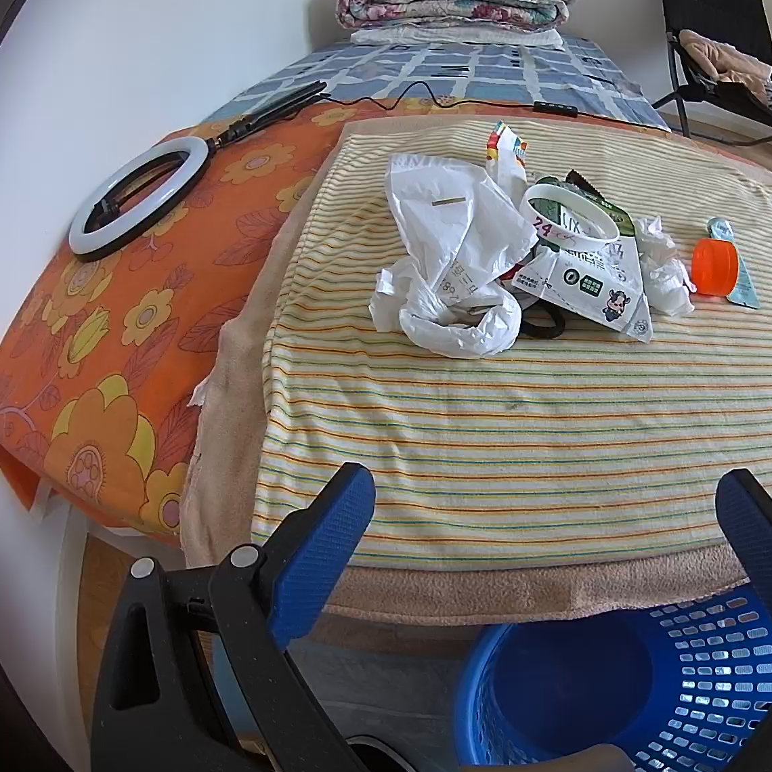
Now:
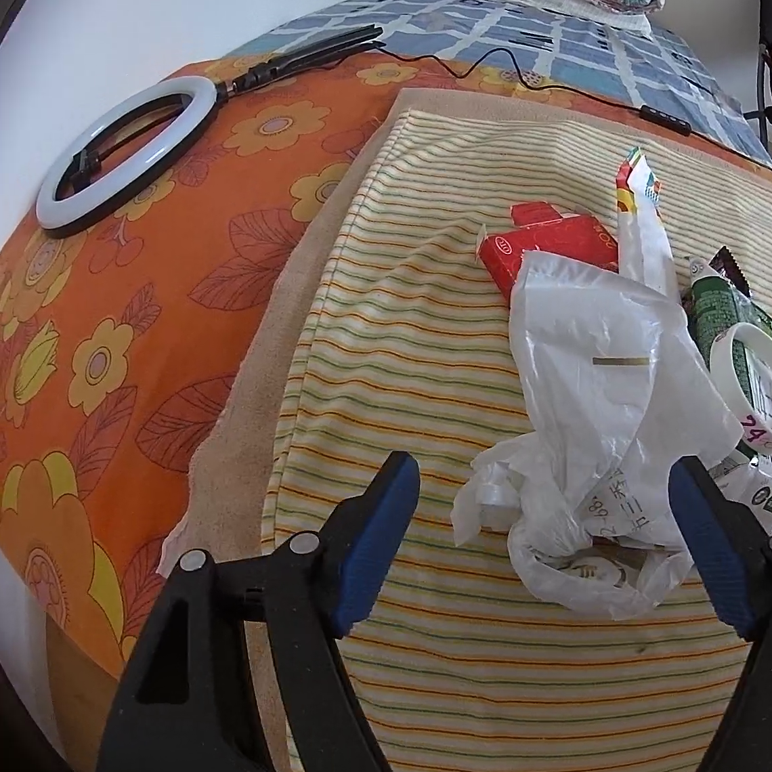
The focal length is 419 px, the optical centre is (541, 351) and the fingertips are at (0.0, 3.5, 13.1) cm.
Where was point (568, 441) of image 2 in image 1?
[425, 251]
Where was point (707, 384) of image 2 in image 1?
[507, 207]
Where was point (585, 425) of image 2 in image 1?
[431, 238]
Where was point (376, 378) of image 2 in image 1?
[337, 269]
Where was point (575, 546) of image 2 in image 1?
[436, 309]
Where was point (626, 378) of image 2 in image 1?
[452, 210]
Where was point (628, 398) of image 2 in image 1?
[454, 220]
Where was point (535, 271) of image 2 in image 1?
[394, 164]
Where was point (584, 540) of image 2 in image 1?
[441, 306]
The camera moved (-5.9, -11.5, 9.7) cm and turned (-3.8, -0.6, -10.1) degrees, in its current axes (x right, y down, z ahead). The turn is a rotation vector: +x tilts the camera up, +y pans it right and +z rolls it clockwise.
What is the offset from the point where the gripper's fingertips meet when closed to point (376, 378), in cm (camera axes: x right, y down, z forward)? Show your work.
In image 1: (337, 269)
Lens distortion: too large to triangulate
Depth by eye ≈ 17.6 cm
Right of the camera ≈ -7.3 cm
Down from the camera ≈ 1.2 cm
From the fingertips = (right, down, depth) - fingertips = (-7.3, 1.2, 17.6) - (0.0, 3.5, 13.1) = (-7.3, -2.3, 4.5) cm
Is that point where the fingertips would close? no
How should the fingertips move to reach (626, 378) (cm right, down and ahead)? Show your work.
In image 1: (452, 210)
Lens distortion: too large to triangulate
Depth by eye ≈ 12.2 cm
Right of the camera = (x - centre x) · depth / focal length = (626 - 541) · 12.2 / 419 = 2.5 cm
Down from the camera = (y - centre y) · depth / focal length = (378 - 351) · 12.2 / 419 = 0.8 cm
From the fingertips = (right, down, depth) - fingertips = (2.5, 0.8, 12.2) - (0.0, 3.5, 13.1) = (2.5, -2.7, -0.9) cm
Is that point where the fingertips would close? no
